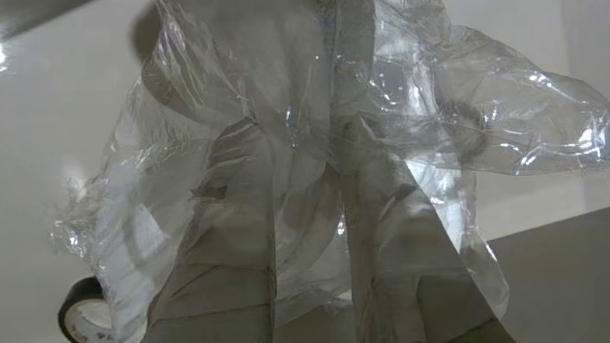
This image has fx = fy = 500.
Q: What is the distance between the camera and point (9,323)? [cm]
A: 33.9 centimetres
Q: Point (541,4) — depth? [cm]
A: 23.2 centimetres
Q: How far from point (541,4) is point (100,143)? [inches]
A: 9.0 inches
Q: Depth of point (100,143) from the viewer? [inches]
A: 10.4 inches
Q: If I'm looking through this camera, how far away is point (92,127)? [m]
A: 0.260 metres
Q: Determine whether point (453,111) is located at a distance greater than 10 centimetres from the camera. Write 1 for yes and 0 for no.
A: 1
